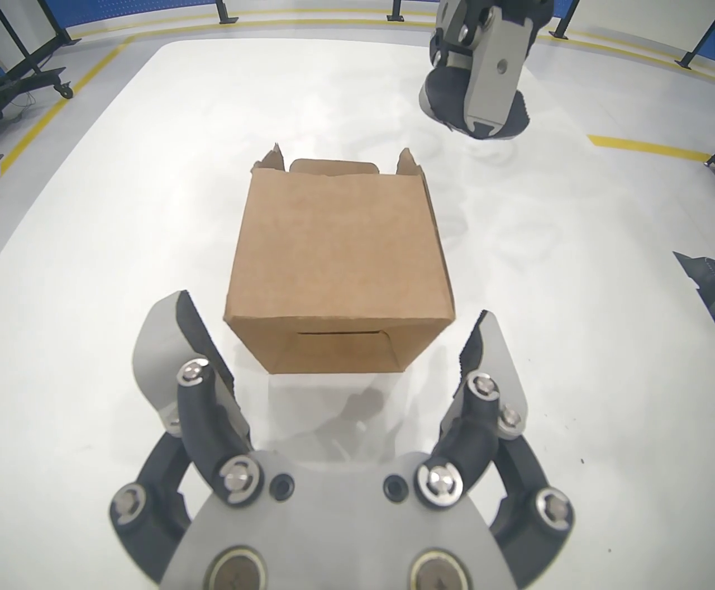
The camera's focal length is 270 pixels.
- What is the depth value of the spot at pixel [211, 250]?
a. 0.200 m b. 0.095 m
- a. 0.200 m
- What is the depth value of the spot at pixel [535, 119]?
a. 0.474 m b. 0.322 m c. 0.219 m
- b. 0.322 m
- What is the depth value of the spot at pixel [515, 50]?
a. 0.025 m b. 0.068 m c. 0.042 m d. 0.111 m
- d. 0.111 m
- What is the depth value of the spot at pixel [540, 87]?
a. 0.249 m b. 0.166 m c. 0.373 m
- c. 0.373 m
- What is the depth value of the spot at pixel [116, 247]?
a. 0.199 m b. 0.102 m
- a. 0.199 m
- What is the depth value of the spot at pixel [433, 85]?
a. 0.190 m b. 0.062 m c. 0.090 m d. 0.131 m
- d. 0.131 m
